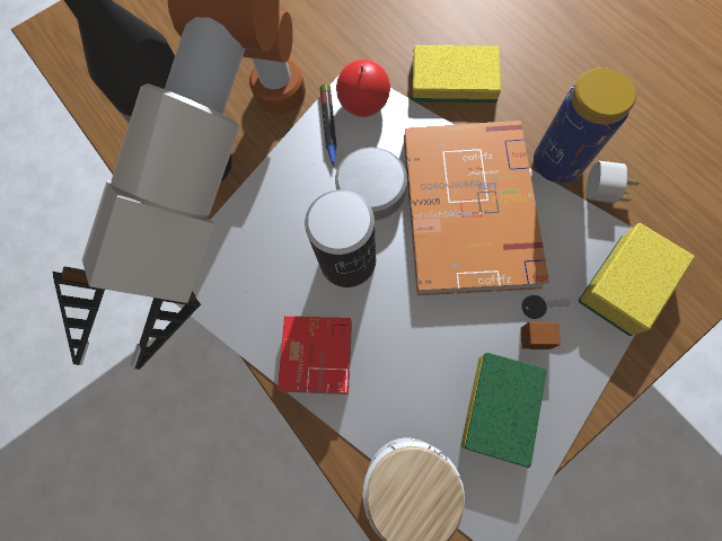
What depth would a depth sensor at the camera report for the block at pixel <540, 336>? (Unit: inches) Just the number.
19.0
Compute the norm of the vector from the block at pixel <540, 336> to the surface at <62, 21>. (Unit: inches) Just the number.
31.1
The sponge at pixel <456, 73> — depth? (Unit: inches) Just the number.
23.6
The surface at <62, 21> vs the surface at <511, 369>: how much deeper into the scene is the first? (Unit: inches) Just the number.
8.4
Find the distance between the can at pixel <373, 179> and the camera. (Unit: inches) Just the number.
21.5
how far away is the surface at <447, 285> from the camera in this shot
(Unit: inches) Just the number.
20.2
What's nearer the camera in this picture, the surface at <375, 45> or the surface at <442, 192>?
surface at <442, 192>
